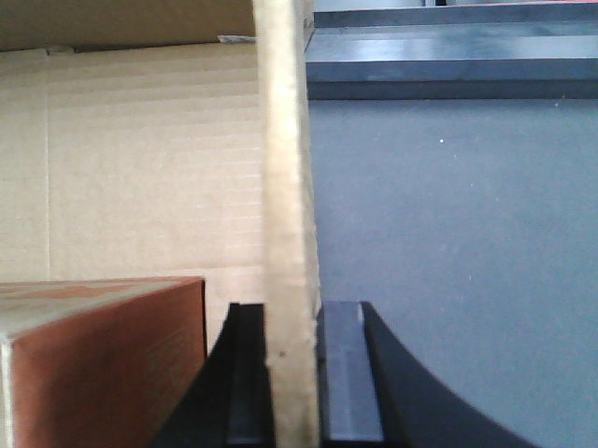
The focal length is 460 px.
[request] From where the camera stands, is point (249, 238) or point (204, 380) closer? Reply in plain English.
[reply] Of point (249, 238) and point (204, 380), nearest the camera position is point (204, 380).
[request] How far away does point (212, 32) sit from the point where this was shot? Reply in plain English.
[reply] Point (212, 32) lies at roughly 26.1 centimetres from the camera.
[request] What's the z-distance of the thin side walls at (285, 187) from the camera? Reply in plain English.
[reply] The photo places the thin side walls at (285, 187) at a depth of 8.2 centimetres.
